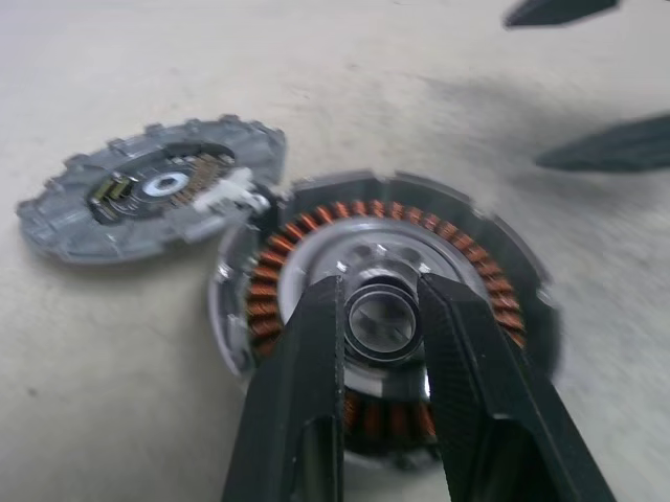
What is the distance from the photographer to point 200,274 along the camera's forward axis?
133 mm

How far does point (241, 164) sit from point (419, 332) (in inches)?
3.56

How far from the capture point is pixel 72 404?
103mm

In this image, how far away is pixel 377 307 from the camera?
11.1 cm

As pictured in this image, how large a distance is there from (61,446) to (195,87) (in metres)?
0.179

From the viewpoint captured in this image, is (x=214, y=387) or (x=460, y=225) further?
(x=460, y=225)

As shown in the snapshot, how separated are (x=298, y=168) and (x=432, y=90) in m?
0.106

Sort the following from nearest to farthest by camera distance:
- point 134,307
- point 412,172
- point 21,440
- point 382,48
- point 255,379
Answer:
point 255,379, point 21,440, point 134,307, point 412,172, point 382,48

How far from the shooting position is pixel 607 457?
0.339 ft

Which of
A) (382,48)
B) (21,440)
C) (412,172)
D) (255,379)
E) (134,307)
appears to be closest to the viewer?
(255,379)

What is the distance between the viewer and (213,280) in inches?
4.34

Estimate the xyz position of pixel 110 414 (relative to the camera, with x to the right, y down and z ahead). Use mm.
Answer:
(-56, 41, 102)

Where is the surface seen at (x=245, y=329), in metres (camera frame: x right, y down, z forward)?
(-0.023, 0.020, 0.108)

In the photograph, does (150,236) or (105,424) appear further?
(150,236)

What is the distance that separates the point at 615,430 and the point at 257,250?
111 millimetres

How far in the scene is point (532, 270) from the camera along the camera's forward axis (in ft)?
0.404

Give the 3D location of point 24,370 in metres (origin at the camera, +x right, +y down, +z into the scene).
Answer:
(-0.081, 0.031, 0.107)

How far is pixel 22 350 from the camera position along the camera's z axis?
4.36 inches

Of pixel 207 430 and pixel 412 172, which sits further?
pixel 412 172

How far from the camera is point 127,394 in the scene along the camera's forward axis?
0.348 feet

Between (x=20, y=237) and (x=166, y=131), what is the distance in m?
0.066

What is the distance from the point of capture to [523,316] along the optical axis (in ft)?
0.392

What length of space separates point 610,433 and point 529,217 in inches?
3.34
